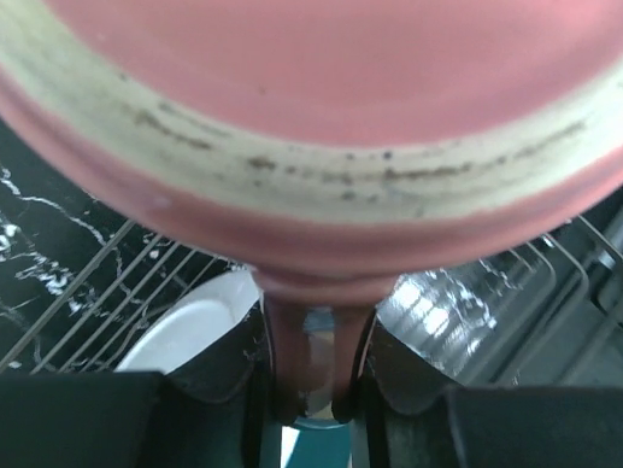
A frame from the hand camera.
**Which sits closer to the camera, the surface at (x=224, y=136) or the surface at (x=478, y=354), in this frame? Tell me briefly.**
It's the surface at (x=224, y=136).

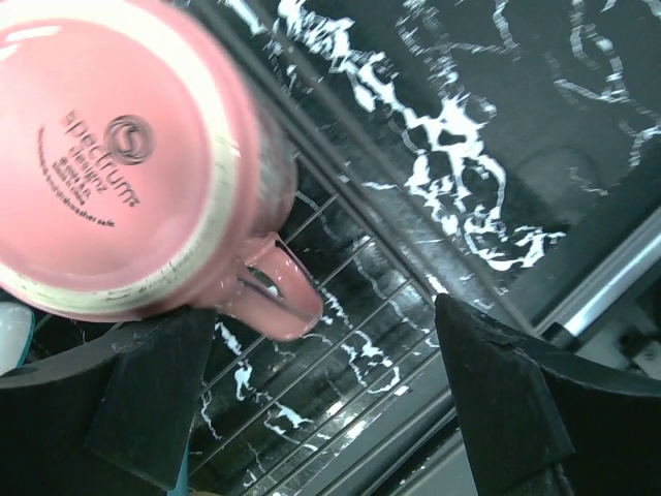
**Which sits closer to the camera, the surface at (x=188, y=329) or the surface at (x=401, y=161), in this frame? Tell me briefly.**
It's the surface at (x=188, y=329).

